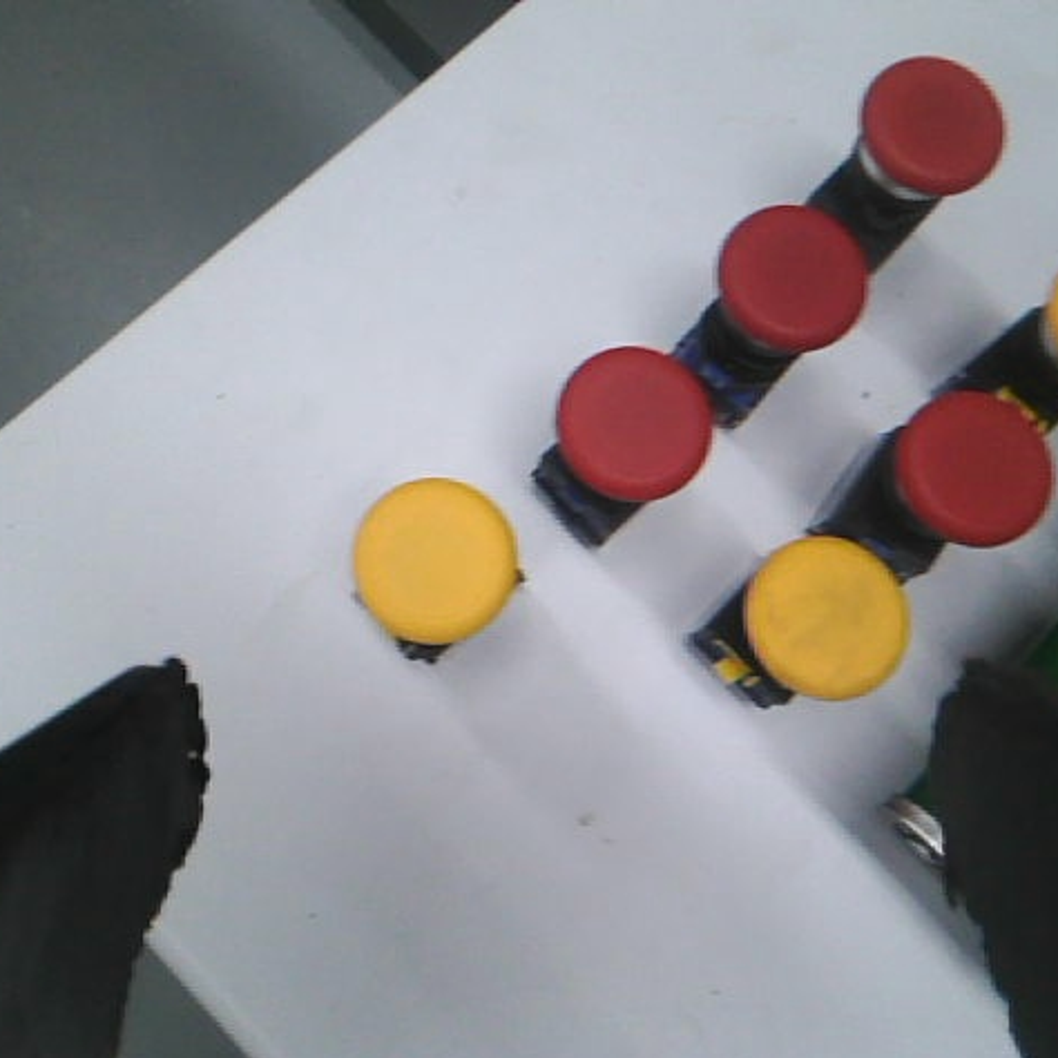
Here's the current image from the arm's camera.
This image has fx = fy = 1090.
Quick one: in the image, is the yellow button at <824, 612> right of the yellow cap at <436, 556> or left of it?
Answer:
Right.
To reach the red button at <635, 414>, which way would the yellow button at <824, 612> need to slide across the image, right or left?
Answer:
Left.
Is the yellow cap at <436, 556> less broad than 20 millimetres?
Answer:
Nope.
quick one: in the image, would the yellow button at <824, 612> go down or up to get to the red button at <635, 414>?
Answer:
Up.
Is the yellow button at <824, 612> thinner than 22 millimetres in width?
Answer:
Nope.
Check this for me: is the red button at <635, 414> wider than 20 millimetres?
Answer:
Yep.
